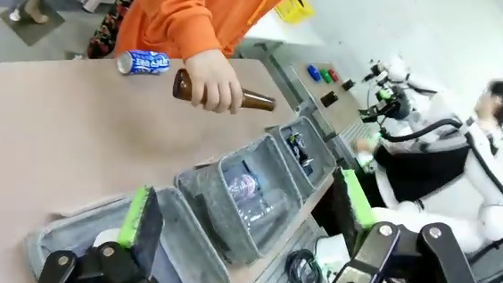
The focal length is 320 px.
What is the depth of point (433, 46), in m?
2.932
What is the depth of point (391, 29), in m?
3.178
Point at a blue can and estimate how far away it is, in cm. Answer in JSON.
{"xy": [135, 62], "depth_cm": 70.1}
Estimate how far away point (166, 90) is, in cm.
80.1
